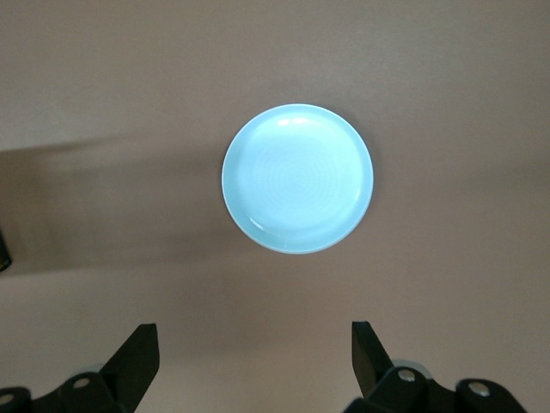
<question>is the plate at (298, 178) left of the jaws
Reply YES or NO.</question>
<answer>NO</answer>
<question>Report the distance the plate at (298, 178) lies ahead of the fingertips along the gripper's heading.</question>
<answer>The plate at (298, 178): 0.266 metres.</answer>
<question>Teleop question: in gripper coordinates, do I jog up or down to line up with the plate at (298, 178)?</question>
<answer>It's up in the gripper's frame.</answer>
